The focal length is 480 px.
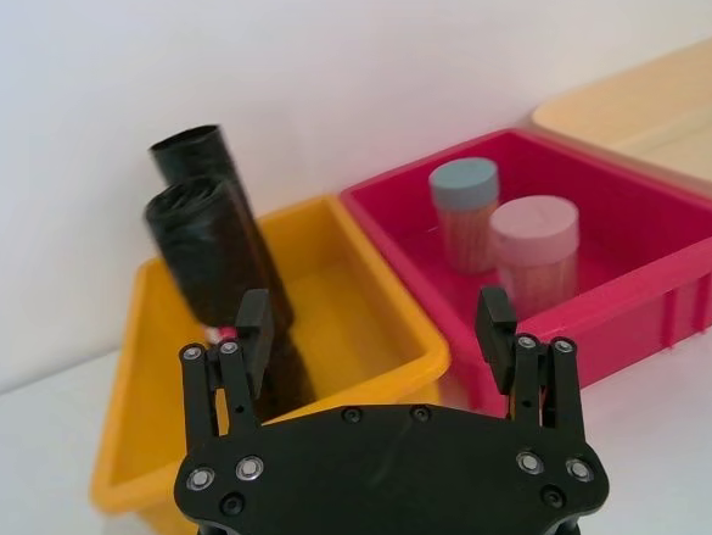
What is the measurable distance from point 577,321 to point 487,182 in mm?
138

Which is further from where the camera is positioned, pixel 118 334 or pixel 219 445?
pixel 118 334

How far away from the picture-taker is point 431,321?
264 millimetres

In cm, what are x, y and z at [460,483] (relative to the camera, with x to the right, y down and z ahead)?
(2.2, 4.5, 10.1)

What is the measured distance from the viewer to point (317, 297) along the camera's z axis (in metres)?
0.415

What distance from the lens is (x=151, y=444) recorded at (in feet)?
0.896

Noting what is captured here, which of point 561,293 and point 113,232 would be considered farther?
point 113,232

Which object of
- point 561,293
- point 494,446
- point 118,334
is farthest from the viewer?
point 118,334

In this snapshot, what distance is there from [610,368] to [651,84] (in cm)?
36.9

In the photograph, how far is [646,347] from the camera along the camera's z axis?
0.933ft

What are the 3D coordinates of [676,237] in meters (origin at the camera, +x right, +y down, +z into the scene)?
(0.198, -0.019, 0.291)

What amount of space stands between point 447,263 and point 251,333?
27.5cm

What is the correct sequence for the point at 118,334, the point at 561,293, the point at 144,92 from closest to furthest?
the point at 561,293 → the point at 144,92 → the point at 118,334

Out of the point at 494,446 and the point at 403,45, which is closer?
the point at 494,446

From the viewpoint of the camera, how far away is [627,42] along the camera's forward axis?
18.89 inches

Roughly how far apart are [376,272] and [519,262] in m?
0.087

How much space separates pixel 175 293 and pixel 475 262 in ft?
0.850

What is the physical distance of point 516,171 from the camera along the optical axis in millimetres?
445

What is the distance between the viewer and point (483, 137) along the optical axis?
1.475 ft

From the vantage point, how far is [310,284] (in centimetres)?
43.2

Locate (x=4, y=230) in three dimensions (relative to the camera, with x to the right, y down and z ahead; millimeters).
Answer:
(-271, -28, 369)

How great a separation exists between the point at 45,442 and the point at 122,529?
11.9cm

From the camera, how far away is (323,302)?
0.407m
